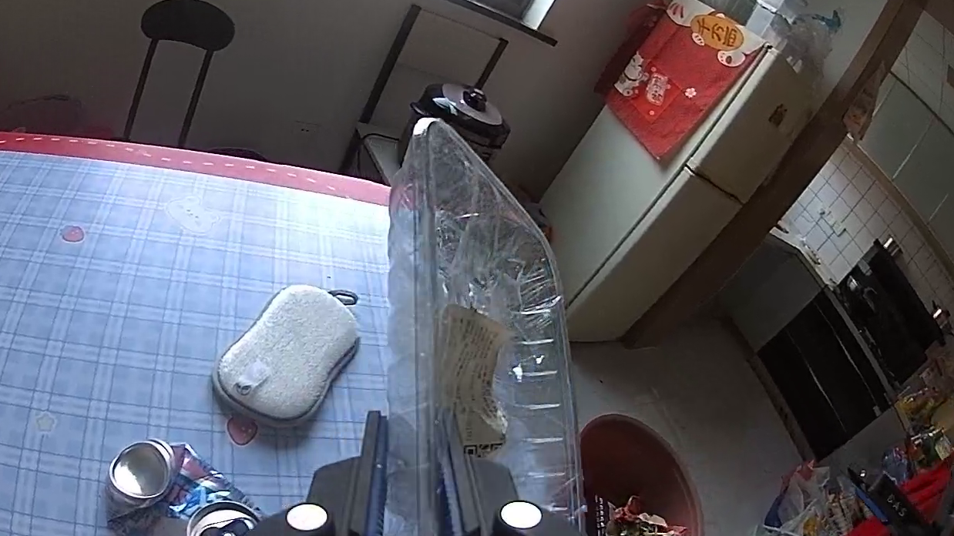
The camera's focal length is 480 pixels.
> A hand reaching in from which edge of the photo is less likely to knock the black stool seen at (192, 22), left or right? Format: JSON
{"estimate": "right"}
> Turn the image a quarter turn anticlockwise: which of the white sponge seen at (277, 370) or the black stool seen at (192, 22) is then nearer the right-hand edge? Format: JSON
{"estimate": "the white sponge"}
